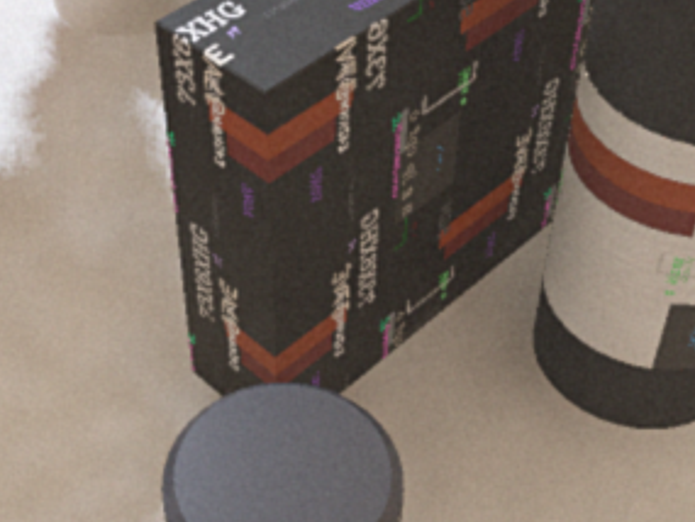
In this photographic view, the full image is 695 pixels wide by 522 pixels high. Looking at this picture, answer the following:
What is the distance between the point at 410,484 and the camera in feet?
1.688

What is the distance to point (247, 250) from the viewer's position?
0.453 metres

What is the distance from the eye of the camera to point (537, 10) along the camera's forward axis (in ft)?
1.616

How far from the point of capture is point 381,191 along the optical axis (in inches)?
18.76

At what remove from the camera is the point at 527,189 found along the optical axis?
57.5 cm

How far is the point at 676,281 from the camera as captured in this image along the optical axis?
1.542 feet
